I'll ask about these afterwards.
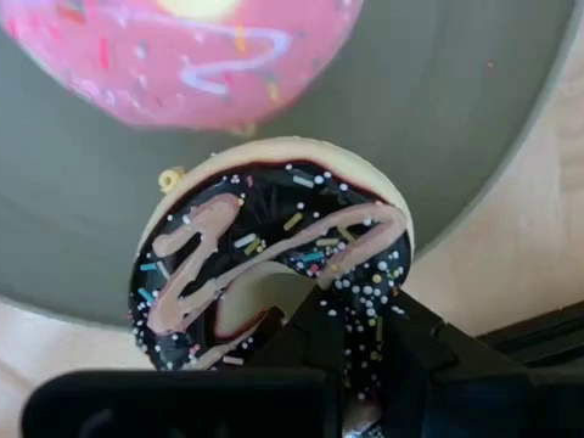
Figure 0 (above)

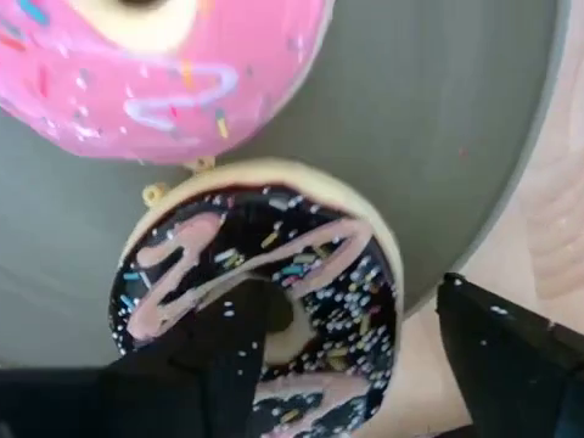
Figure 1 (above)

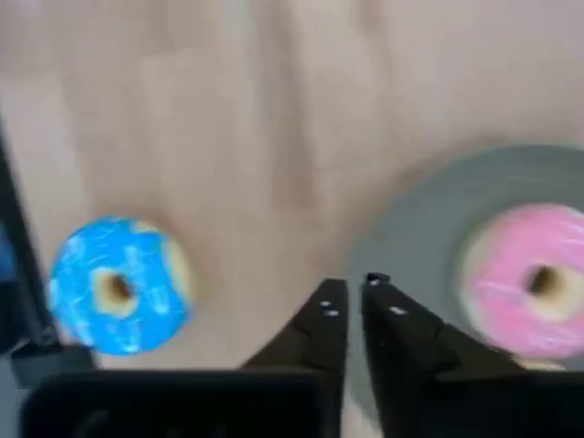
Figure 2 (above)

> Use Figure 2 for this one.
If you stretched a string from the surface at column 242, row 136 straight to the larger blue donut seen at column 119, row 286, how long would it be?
11.2 cm or so.
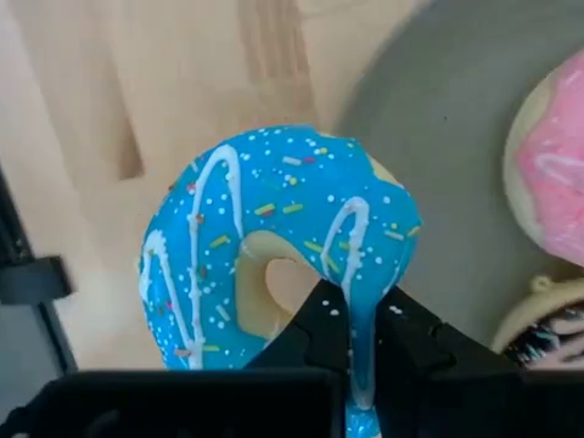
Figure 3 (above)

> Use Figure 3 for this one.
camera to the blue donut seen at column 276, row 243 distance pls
About 9.7 cm from the camera.
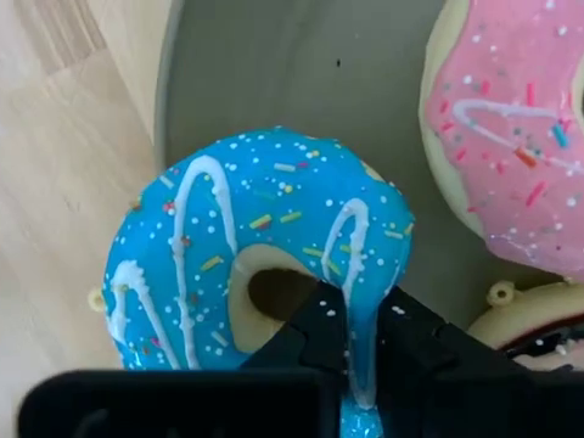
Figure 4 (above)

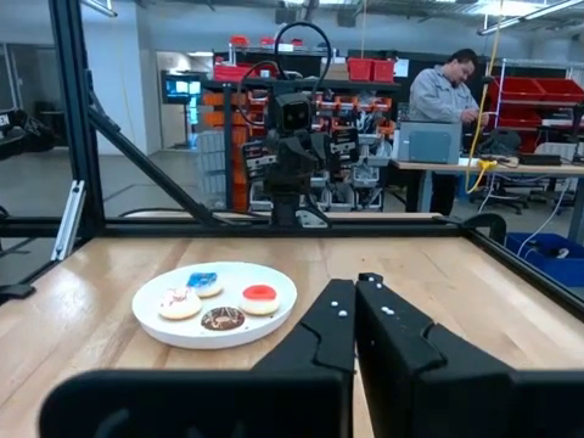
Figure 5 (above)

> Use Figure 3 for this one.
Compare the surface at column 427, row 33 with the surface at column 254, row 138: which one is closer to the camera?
The surface at column 254, row 138 is nearer.
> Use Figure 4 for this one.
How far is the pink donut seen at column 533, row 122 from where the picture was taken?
It's roughly 7.3 cm from the lens.
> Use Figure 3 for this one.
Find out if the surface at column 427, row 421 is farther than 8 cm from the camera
No.
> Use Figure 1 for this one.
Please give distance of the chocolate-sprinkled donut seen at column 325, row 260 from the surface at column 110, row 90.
My estimate is 5.9 cm.
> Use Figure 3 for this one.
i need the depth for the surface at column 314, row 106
The surface at column 314, row 106 sits about 17.5 cm away.
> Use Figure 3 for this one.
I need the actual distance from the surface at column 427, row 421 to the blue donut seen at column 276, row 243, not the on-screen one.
Straight line: 5.3 cm.
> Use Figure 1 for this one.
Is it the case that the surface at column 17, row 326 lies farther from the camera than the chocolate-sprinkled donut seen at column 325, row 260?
Yes.
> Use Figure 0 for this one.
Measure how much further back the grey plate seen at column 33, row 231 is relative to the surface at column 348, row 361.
4.6 cm, approximately.
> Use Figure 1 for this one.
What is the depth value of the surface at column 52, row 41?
The depth is 7.2 cm.
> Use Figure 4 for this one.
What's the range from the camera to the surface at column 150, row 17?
Maybe 11.7 cm.
